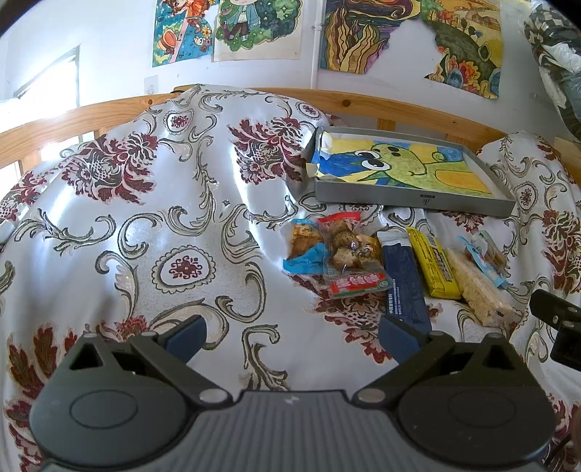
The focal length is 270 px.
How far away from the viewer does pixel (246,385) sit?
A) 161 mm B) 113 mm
A
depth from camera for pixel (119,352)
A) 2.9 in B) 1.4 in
A
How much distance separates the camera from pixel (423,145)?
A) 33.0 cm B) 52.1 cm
B
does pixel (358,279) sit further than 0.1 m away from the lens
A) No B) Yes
B
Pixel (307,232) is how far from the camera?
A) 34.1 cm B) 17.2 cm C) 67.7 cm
A
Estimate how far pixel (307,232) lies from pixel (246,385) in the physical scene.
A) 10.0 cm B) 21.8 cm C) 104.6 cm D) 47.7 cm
B
